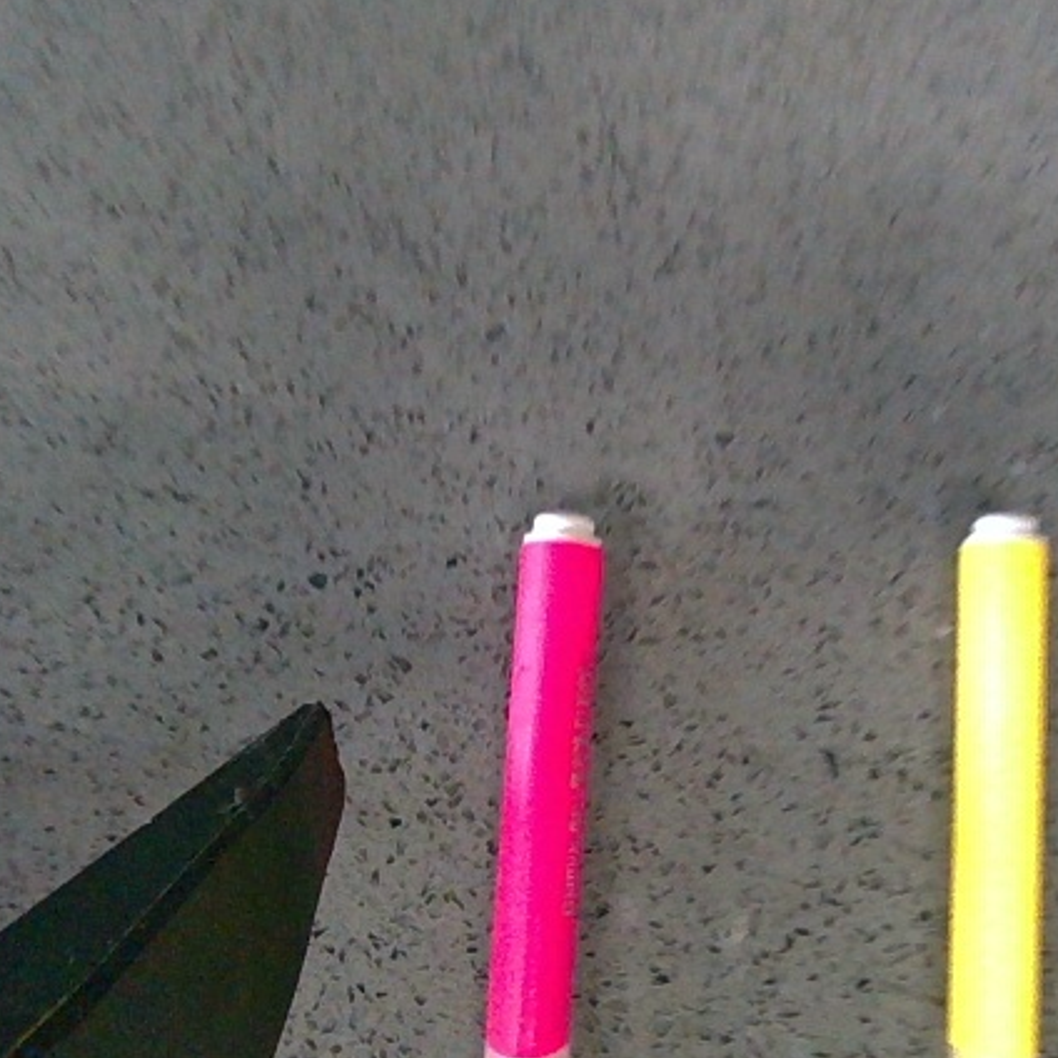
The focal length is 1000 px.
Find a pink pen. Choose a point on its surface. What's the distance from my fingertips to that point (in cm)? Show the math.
Where the fingertips would meet: at (725, 739), depth ≈ 10.0 cm
Pink pen: at (560, 560), depth ≈ 18.3 cm
Ahead = object depth − fingertip depth = 18.3 − 10.0 = 8.3 cm
Right of the fingertips ≈ -2.4 cm
Down from the fingertips ≈ -1.4 cm
Total distance = √(ahead² + right² + down²) = √(8.3² + (-2.4)² + (-1.4)²) = 8.8 cm
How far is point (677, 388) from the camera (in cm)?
20.2
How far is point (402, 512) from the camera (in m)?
0.199
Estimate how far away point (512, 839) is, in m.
0.176
